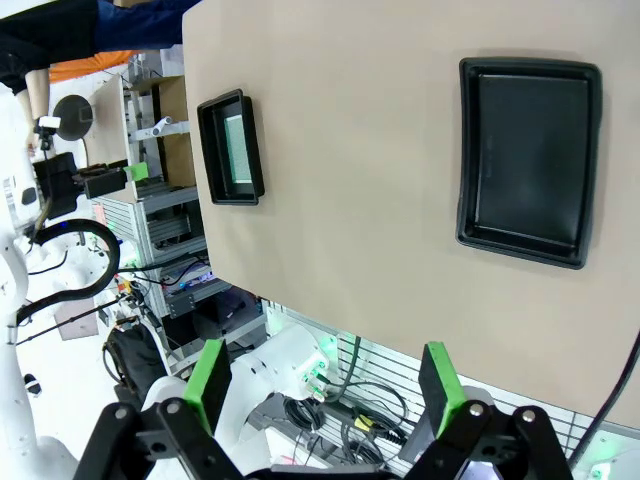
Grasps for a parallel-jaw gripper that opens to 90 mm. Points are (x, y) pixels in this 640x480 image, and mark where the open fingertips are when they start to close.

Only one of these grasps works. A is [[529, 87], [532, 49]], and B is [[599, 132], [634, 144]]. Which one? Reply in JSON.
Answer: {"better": "A", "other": "finger_hits_object"}

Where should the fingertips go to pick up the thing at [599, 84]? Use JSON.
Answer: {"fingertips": [[574, 164], [606, 170]]}

